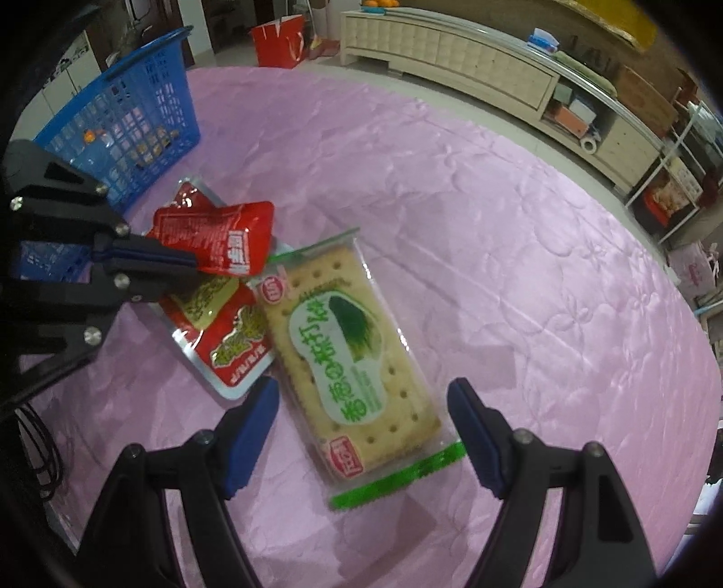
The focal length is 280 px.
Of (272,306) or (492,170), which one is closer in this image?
(272,306)

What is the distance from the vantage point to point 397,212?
17.0 centimetres

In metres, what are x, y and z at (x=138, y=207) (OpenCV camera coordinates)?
(-0.203, -0.091, 0.177)

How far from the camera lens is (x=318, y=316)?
0.417 feet

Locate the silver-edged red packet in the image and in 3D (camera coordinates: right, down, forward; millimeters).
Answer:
(235, 357), at (-64, 25, 129)

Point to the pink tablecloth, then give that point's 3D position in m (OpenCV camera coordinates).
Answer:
(497, 203), at (0.099, -0.076, 0.176)

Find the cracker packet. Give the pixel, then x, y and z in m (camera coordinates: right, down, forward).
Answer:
(356, 362), at (-0.003, 0.024, 0.119)

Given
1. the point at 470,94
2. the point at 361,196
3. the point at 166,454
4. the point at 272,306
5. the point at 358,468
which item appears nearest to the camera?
the point at 166,454

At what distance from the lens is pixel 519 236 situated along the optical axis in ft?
0.544

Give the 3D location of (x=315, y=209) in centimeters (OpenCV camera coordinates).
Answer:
(-3.1, -6.3, 17.0)

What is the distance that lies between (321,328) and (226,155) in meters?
0.189

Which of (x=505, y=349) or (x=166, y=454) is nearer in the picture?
(x=166, y=454)

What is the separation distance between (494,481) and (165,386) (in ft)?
0.542

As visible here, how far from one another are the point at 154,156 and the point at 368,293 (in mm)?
233

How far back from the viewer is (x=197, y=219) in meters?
0.132

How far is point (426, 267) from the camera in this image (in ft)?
0.510

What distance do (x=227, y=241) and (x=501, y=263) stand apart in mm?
160

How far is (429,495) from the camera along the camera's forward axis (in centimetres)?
11.0

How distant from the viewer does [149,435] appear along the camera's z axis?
11.3 cm

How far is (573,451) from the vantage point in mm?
62

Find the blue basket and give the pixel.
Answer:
[135, 104]
